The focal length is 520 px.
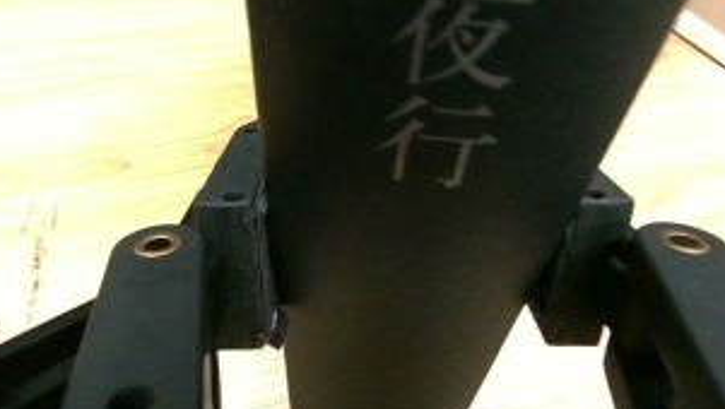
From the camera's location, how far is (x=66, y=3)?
0.908 feet

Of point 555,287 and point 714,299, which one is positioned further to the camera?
point 555,287

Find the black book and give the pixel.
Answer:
(449, 126)

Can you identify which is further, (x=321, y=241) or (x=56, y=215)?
(x=56, y=215)

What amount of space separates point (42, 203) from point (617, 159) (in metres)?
0.218

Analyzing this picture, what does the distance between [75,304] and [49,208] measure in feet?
0.146

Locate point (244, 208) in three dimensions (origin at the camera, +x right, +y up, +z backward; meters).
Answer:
(-0.017, 0.000, -0.076)

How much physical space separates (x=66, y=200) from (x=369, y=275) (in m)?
0.155

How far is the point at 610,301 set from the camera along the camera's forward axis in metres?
0.080

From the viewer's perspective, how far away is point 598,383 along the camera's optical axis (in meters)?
0.147

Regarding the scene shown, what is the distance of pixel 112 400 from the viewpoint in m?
0.051

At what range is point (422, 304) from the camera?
72 mm

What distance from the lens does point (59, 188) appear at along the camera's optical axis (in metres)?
0.185

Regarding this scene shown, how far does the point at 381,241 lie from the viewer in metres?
0.064

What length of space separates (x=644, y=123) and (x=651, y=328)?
0.627ft

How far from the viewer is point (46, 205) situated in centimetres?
18.0

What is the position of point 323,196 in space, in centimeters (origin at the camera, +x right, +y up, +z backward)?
(-0.5, 0.1, -6.1)
